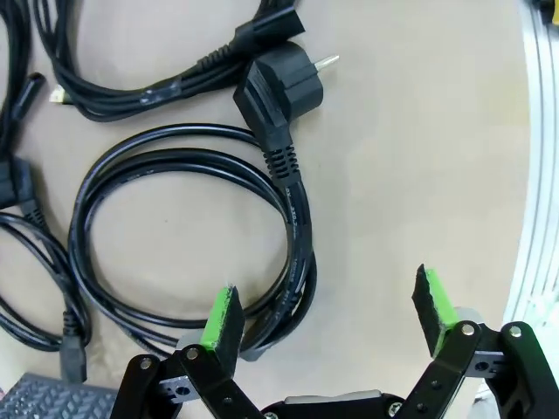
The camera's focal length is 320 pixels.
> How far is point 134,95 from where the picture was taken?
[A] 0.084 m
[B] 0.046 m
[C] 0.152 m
C
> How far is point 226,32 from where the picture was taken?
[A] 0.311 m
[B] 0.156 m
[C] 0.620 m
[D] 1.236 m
B
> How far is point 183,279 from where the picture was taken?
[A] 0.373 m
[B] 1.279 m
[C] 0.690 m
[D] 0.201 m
D
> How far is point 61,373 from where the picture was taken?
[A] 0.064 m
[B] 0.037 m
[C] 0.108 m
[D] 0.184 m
D
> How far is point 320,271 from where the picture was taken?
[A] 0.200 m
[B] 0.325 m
A
